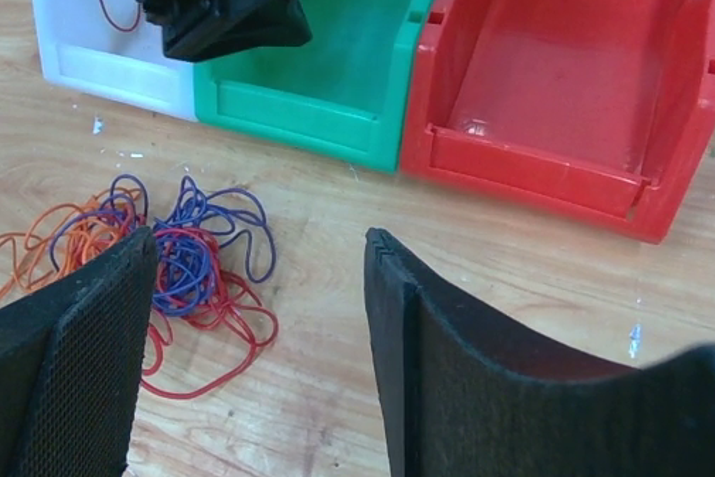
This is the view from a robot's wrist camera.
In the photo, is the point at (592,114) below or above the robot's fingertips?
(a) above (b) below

(a)

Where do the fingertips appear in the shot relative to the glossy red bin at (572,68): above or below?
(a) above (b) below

(b)

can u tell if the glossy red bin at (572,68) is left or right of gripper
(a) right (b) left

(a)

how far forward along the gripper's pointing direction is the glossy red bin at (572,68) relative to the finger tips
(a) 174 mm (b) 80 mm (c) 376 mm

(a)

